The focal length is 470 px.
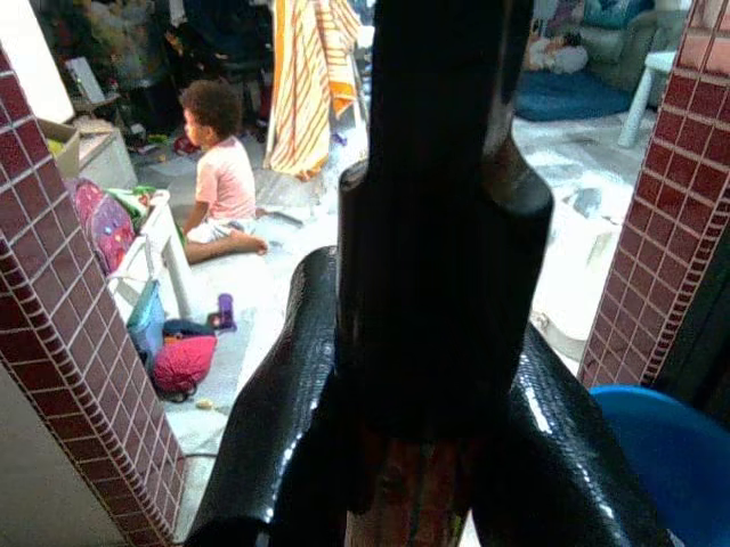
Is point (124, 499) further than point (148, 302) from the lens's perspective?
No

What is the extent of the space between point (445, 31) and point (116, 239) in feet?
3.120

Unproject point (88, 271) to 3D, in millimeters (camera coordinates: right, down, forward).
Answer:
(-389, 5, 645)

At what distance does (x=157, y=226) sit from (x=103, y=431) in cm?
51.7

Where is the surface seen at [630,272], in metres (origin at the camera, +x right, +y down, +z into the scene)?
(0.459, 0.008, 0.800)

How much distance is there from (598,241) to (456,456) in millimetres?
1309

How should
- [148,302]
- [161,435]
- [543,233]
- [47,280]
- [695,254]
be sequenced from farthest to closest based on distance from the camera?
[148,302] → [161,435] → [695,254] → [47,280] → [543,233]

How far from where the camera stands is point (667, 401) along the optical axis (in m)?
0.720

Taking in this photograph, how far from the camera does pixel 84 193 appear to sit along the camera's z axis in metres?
0.862

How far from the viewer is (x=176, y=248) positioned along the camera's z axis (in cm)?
115.8

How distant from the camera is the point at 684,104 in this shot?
65.0 centimetres

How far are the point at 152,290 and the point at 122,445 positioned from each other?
55.3 cm

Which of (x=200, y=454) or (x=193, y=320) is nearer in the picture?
(x=200, y=454)

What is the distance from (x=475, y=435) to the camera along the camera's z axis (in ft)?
0.201

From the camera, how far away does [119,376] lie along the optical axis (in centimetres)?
69.9

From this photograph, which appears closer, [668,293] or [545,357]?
[545,357]

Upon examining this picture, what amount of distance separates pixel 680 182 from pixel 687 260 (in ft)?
0.374

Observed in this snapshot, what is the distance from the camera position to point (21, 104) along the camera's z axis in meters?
0.543

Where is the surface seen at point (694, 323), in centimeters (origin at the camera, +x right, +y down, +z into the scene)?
(51.0, 8.5, 71.3)

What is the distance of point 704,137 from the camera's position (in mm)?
624

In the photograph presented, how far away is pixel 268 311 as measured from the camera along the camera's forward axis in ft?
4.364

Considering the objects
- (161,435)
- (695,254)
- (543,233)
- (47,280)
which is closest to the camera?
(543,233)

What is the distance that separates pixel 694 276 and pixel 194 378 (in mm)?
1007
